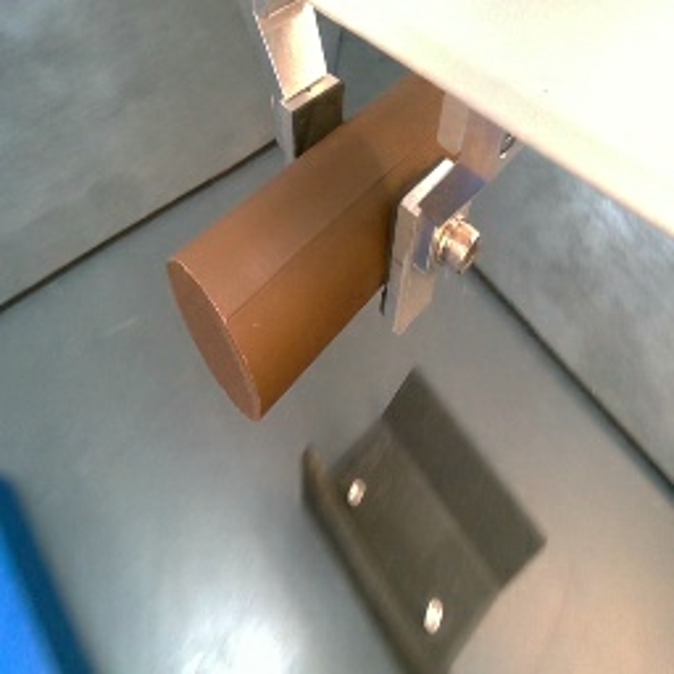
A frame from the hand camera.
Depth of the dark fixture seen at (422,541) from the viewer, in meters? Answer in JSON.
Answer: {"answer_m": 0.281}
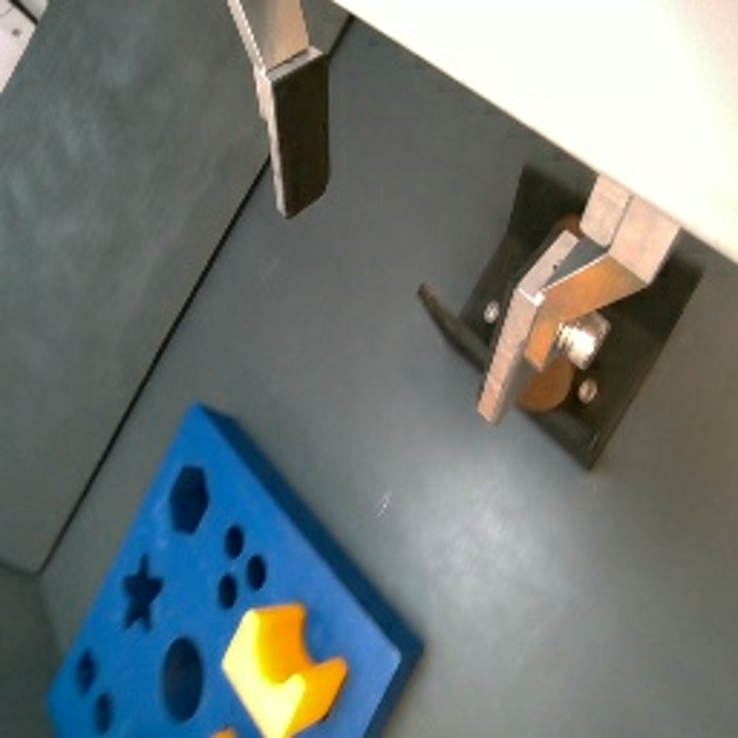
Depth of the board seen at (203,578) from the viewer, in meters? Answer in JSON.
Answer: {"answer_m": 0.337}
